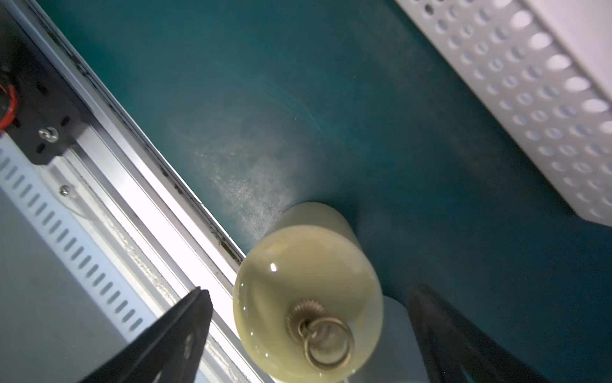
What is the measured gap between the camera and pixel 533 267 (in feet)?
0.629

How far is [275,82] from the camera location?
195 mm

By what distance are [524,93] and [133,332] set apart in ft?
1.261

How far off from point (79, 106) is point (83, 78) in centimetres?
2.7

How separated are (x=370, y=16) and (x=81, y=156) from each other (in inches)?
11.62

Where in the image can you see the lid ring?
(327, 342)

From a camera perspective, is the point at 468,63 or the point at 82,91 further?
the point at 82,91

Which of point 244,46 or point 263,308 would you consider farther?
point 244,46

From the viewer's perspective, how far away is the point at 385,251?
198mm

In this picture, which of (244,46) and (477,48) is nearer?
(477,48)

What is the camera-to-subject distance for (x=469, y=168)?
0.190 metres

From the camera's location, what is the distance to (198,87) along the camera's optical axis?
19.8cm

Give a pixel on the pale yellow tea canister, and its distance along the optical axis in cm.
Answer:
(308,266), 10.7 cm

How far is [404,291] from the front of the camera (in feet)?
0.651

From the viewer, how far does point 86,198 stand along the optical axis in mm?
206

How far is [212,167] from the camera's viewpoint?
0.201 metres

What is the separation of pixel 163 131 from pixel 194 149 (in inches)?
1.32

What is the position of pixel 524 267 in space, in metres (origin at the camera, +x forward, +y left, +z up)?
(0.192, -0.197, -0.071)

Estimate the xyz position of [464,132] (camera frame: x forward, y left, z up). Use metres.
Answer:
(0.189, -0.140, 0.041)
